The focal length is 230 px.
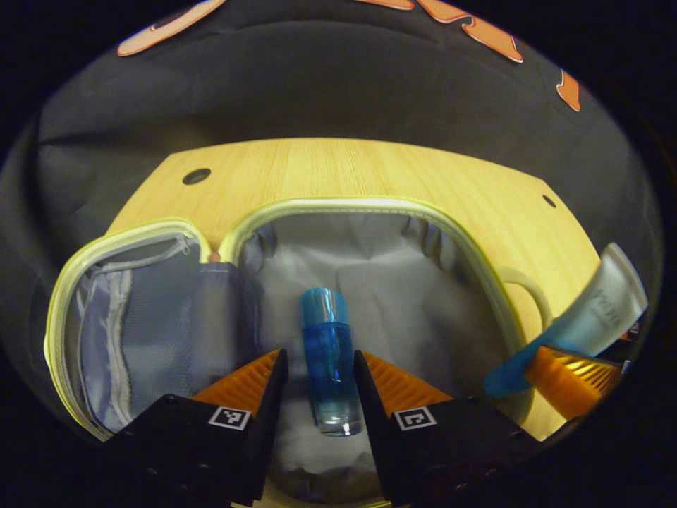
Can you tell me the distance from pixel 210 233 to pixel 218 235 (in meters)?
0.014

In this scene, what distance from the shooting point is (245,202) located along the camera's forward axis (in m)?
0.280

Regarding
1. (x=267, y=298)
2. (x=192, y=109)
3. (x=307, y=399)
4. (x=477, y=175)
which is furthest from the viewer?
(x=477, y=175)

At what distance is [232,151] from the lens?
37.0 cm

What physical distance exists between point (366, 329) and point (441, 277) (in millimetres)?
96

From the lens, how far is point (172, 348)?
12.9 cm

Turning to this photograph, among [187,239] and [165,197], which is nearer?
[187,239]

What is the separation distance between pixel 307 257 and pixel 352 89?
34.4 cm

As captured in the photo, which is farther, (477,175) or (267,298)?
(477,175)

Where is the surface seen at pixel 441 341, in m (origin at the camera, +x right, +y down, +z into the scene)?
(0.095, 0.089, 0.174)

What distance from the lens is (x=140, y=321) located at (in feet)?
0.438

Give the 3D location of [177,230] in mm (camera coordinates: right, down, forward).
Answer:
(-154, -27, 173)

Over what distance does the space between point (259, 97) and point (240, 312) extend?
0.391 metres

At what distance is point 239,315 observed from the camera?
0.137m

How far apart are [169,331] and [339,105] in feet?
1.474

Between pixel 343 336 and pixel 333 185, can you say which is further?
pixel 333 185

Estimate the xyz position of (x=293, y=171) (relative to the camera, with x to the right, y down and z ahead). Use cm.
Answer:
(-7.0, -15.2, 33.3)

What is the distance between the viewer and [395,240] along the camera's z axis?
0.222 meters

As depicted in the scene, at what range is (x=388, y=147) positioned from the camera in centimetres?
41.2

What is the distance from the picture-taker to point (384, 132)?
1.287ft

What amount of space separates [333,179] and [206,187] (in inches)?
8.00

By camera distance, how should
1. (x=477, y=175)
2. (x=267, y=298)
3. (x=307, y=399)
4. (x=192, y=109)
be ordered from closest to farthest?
(x=307, y=399), (x=267, y=298), (x=192, y=109), (x=477, y=175)

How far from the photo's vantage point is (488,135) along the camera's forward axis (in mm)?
367
